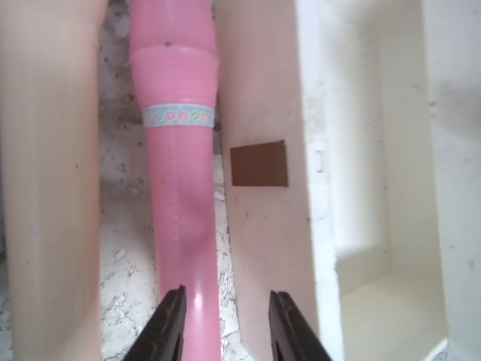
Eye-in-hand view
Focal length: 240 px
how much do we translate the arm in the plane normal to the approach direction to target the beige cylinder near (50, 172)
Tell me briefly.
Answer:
6.6cm left and 4.7cm up in the gripper's frame.
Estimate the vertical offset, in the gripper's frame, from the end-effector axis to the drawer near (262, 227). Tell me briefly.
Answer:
Target offset 0.4cm up.
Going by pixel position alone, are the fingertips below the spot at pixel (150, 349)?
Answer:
No.
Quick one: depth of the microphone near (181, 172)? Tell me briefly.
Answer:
Somewhere near 10.8cm.
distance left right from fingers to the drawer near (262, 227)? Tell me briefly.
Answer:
Approximately 1.9cm right.
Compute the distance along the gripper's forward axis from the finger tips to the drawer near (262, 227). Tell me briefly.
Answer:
The drawer near (262, 227) is 3.8cm ahead.
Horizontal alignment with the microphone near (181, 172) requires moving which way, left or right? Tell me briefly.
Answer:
Left, that's it.
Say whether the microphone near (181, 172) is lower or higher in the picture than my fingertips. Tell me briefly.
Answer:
The microphone near (181, 172) is higher in the picture.
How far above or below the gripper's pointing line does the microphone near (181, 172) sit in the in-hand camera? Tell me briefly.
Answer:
That's 3.8cm up, gripper frame.
